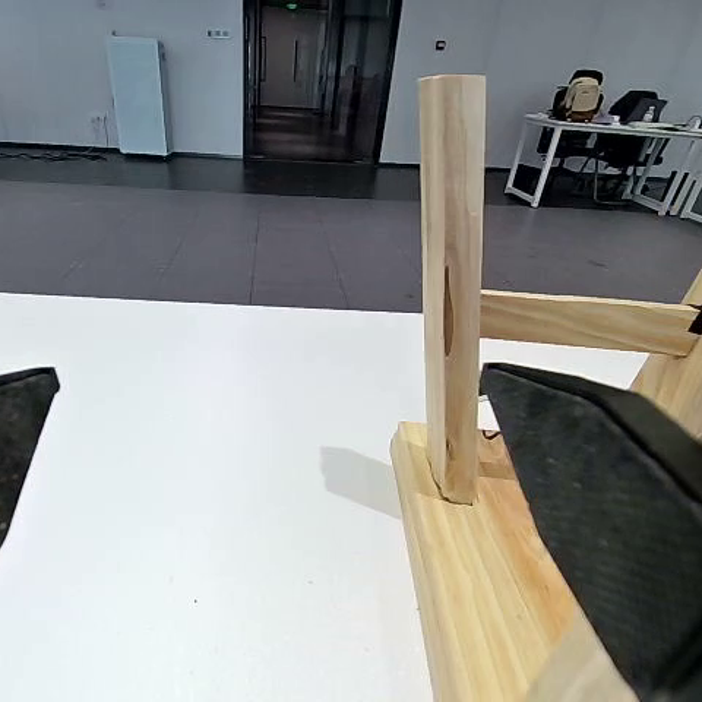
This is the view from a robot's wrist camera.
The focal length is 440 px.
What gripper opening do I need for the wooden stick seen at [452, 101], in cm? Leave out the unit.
3.0
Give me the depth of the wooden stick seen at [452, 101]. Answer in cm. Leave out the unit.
20.0
